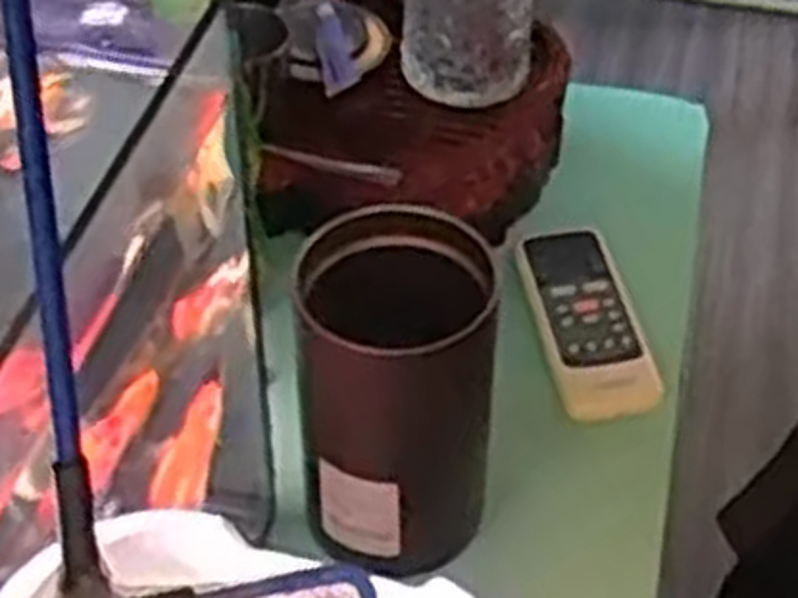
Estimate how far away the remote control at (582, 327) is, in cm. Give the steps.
Edge pixels: (553, 231), (622, 419)
Real size across the view ≈ 11.1 cm
Apparent size = √((622 - 553)² + (419 - 231)²) = 200 px
Focal length ≈ 1370 px
Distance = focal length · real size / apparent size = 1370 · 11.1 / 200 = 76.0 cm
